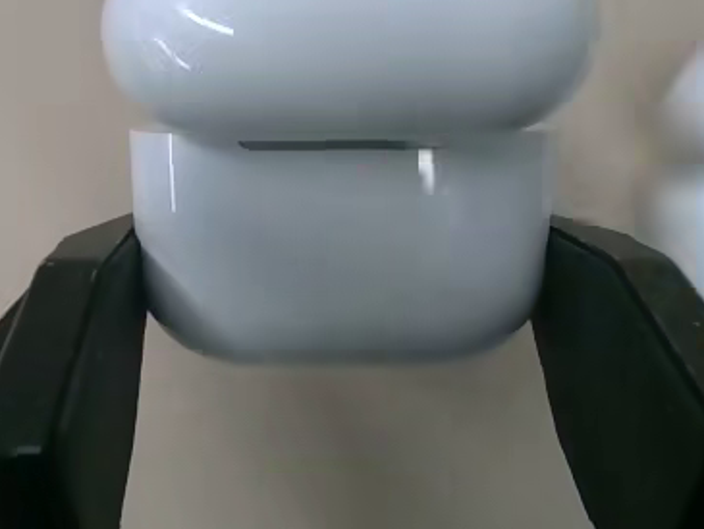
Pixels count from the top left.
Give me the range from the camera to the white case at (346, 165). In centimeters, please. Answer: 7.8 centimeters
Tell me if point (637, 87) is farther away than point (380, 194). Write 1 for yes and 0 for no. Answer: 1
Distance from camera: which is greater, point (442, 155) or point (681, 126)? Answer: Point (681, 126)
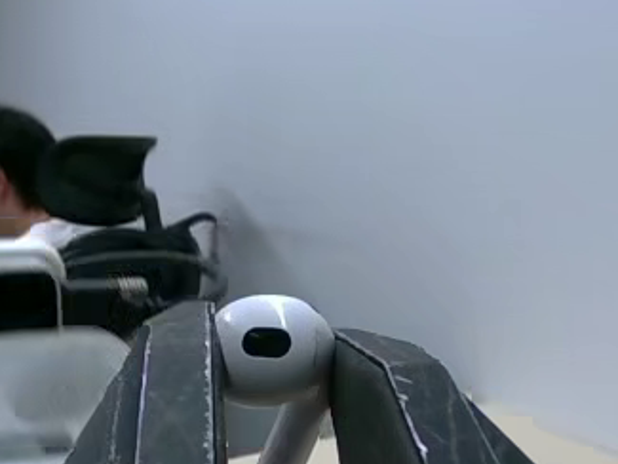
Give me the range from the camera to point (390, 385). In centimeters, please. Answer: 7.7 centimeters
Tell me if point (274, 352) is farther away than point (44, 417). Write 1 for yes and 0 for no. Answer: 0
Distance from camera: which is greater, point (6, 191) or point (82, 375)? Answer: Point (6, 191)
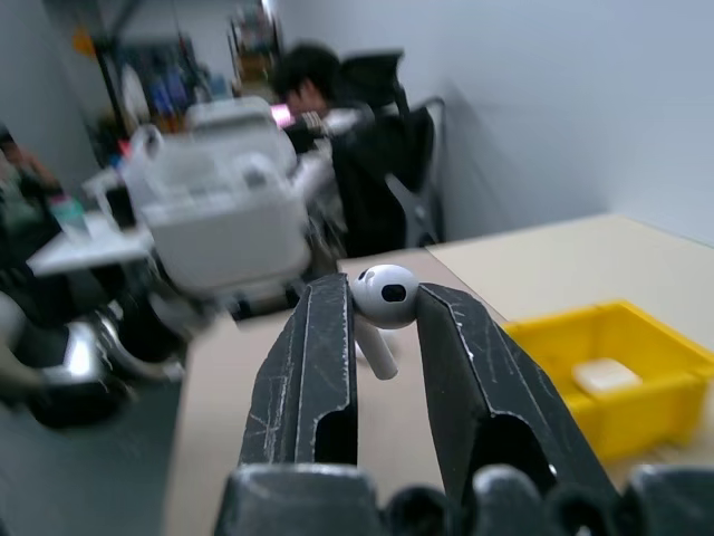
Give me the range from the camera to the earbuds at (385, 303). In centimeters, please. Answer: 9.6 centimeters
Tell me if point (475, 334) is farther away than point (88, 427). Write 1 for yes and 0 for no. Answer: 0
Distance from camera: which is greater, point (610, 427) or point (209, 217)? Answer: Point (610, 427)
